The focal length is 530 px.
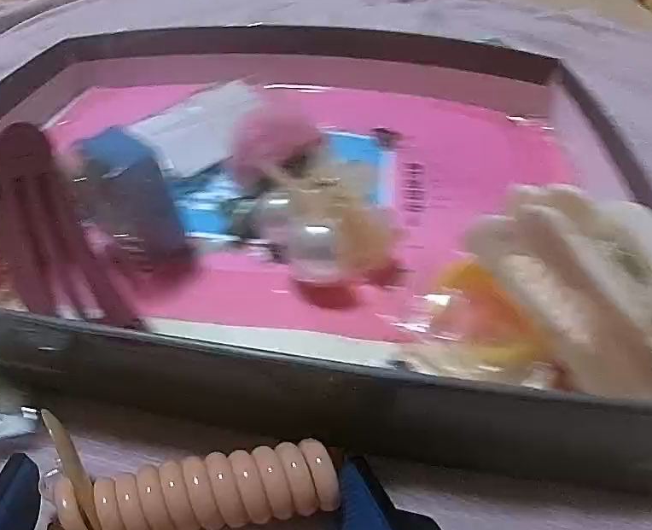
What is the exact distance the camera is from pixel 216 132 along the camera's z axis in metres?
0.22

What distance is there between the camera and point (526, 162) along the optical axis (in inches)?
9.39

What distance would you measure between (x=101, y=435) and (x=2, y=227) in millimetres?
88

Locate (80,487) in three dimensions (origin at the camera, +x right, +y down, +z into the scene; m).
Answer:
(-0.054, 0.050, 0.101)

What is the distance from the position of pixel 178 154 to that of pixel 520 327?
0.15 metres

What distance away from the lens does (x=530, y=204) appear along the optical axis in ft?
0.42

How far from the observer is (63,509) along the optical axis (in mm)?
97

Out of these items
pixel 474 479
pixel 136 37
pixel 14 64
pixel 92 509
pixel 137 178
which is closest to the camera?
pixel 92 509

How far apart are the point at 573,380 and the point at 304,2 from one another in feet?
1.30

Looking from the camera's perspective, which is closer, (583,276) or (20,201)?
(583,276)

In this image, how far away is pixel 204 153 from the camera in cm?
21.1

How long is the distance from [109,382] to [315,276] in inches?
2.70

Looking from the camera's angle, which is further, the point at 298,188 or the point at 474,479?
the point at 298,188

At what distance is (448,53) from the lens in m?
0.27

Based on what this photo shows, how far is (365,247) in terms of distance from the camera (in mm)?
160

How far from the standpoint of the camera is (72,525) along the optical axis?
9.7cm

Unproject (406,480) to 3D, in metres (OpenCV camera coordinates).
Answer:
(0.022, 0.051, 0.120)

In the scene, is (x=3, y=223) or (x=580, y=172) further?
(x=580, y=172)

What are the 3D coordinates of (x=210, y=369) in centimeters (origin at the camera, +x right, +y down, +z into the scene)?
(-2.5, 2.3, 10.9)

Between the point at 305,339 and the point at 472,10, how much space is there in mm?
412

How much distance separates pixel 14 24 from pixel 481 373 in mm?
558

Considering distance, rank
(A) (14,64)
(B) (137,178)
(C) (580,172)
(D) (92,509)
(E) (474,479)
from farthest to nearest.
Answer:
(A) (14,64), (C) (580,172), (B) (137,178), (E) (474,479), (D) (92,509)

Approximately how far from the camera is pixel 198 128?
0.22 metres
